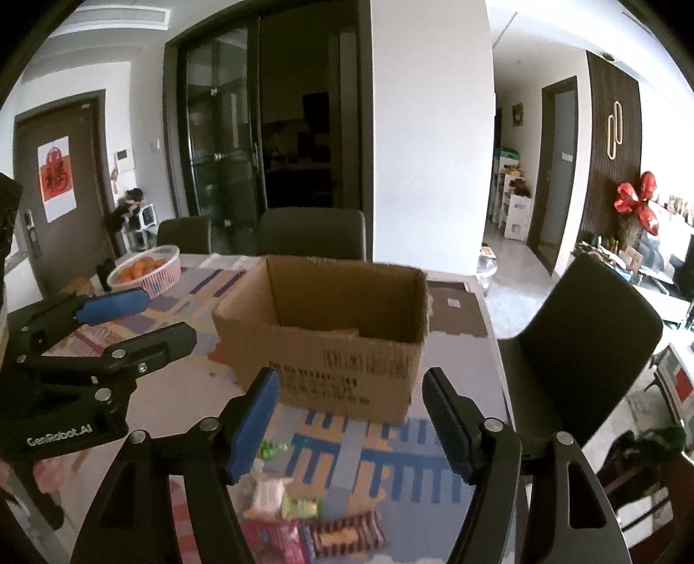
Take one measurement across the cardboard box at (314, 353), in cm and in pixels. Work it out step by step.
True size ~ 20.2 cm
Edge pixels: (306, 408), (329, 260)
Size in pixels = sqrt((329 - 306)**2 + (408 - 260)**2) = 150 px
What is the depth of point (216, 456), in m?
0.062
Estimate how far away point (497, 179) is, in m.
3.194
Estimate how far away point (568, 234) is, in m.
1.825
